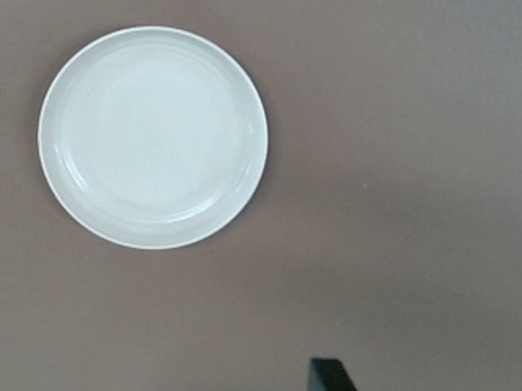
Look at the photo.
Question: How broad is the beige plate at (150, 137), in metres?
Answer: Close to 0.199 metres.

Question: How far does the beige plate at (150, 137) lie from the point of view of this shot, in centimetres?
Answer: Roughly 56.6 centimetres from the viewpoint.

